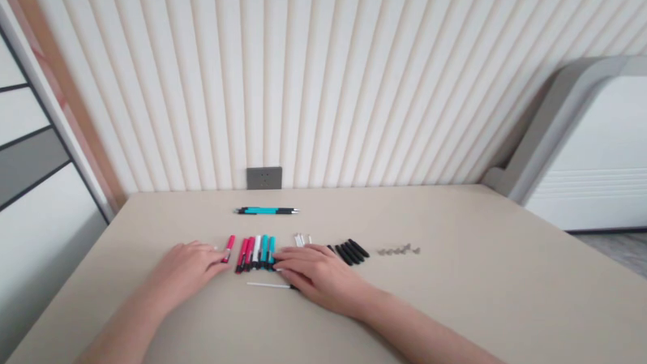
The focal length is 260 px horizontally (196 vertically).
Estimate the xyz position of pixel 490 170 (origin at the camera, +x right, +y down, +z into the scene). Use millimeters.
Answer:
(435, -52, 828)

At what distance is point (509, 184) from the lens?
2.571 ft

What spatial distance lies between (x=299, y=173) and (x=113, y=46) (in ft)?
1.694

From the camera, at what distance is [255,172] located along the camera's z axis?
61.2 centimetres

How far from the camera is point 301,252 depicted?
1.509 feet

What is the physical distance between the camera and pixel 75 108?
1.248 ft

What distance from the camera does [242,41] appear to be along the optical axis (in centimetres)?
38.1

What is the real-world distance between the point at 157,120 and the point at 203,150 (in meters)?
0.130

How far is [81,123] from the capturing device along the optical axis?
40.3 centimetres

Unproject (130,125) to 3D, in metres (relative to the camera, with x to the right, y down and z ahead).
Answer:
(-0.391, -0.148, 0.436)

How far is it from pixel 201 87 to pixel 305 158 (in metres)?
0.317

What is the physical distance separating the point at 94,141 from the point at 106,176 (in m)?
0.124

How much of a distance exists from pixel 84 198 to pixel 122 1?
2.122 feet

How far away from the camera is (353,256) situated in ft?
1.667

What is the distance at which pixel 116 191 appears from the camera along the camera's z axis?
0.563 metres

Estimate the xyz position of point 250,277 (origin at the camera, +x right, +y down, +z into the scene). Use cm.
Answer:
(-12.0, 20.0, 43.2)

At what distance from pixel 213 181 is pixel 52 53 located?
453 mm

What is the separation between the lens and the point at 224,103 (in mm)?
459

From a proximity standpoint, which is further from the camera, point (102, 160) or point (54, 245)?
point (102, 160)
